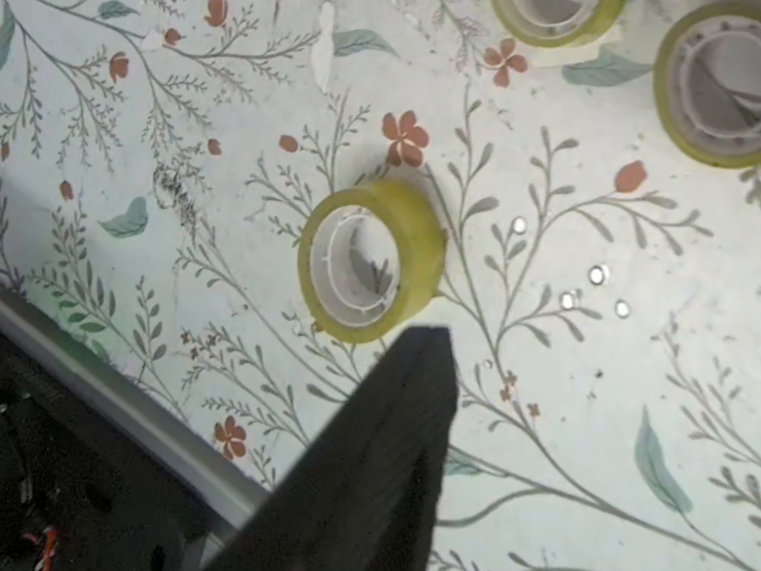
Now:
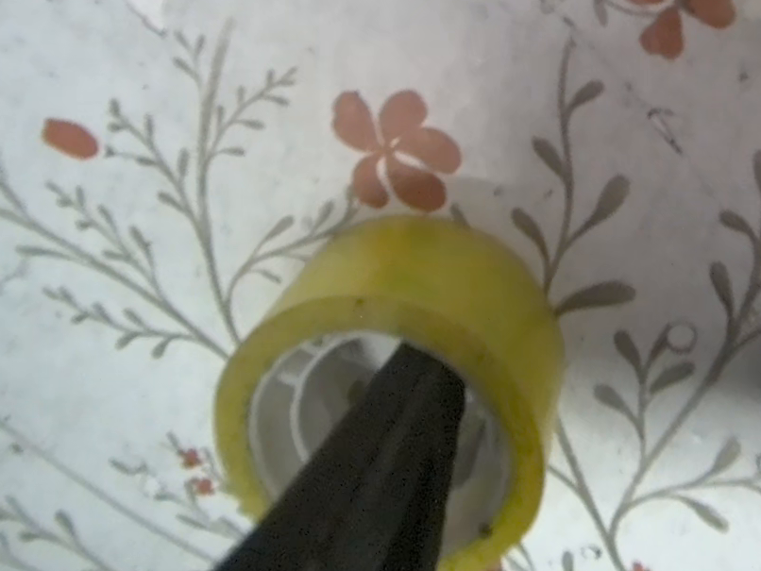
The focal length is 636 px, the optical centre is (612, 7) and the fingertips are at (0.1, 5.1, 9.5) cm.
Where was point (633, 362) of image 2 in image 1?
[500, 241]
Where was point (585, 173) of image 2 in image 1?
[476, 142]
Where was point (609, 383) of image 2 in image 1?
[490, 254]
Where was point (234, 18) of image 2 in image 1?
[350, 86]
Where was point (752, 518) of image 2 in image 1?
[562, 338]
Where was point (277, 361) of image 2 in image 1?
[318, 229]
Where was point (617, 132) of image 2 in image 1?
[487, 122]
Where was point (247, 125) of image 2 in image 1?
[351, 132]
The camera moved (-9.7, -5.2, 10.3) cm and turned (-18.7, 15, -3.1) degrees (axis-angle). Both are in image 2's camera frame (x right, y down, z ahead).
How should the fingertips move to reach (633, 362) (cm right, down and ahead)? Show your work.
In image 1: (500, 241)
Lens distortion: small
With the camera's turn undone = (500, 241) rotated by (18.7, -15, 3.1) degrees = (320, 22)
Parallax in y = 22 - 362 = -340 px
Pixels from centre = 22 - 7 = 15 px
Depth = (focal length × move down - pixels from centre × move ahead) / parallax = (636 × (-5.2) - 15 × 10.3) / (-340) = (-3307.2 - 154.5) / (-340) = -3461.7 / (-340) = 10.2 cm
Right of the camera ≈ 0.4 cm
Down from the camera ≈ 5.3 cm
Offset = (right, down, depth) - fingertips = (0.4, 5.3, 10.2) - (0.1, 5.1, 9.5) = (0.3, 0.2, 0.7) cm
Would closing now pinch that exact spot? yes
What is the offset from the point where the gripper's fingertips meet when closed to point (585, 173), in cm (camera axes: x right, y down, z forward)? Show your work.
In image 1: (476, 142)
Lens distortion: small
With the camera's turn undone = (476, 142) rotated by (18.7, -15, 3.1) degrees = (287, -79)
Parallax in x = 287 - 585 = -298 px
Pixels from centre = 287 - 612 = -325 px
Depth = (focal length × move right - pixels from centre × move ahead) / parallax = (636 × (-9.7) - (-325) × 10.3) / (-298) = (-6169.2 - (-3347.5)) / (-298) = -2821.7 / (-298) = 9.5 cm
Right of the camera ≈ -0.4 cm
Down from the camera ≈ 2.3 cm
Offset = (right, down, depth) - fingertips = (-0.4, 2.3, 9.5) - (0.1, 5.1, 9.5) = (-0.5, -2.8, 0.0) cm
Would closing now pinch that exact spot? no
